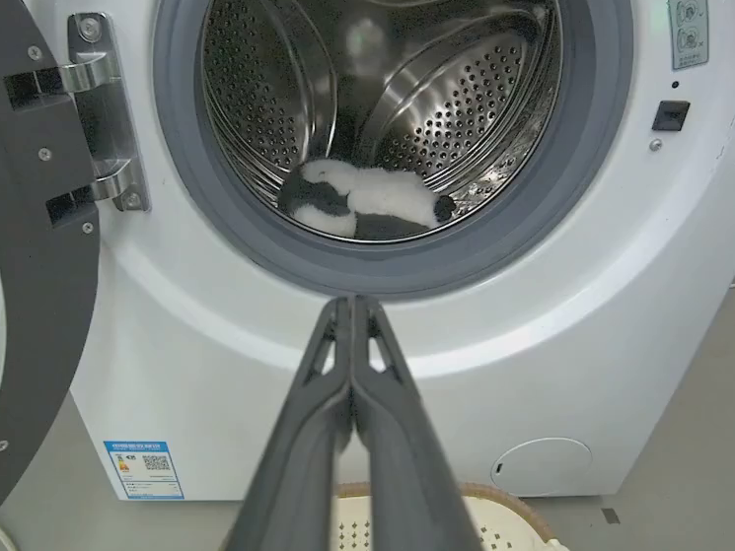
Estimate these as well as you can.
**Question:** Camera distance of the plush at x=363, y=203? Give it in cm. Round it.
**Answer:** Close to 56 cm.

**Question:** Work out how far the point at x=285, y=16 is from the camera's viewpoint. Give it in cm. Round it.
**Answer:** I'd estimate 65 cm.

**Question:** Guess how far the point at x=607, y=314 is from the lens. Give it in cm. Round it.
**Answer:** About 43 cm from the camera.

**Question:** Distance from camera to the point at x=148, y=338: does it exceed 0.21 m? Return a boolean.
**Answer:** True

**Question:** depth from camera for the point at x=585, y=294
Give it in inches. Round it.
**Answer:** The point at x=585, y=294 sits about 17 in away.

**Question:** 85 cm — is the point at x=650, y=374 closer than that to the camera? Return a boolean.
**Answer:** True

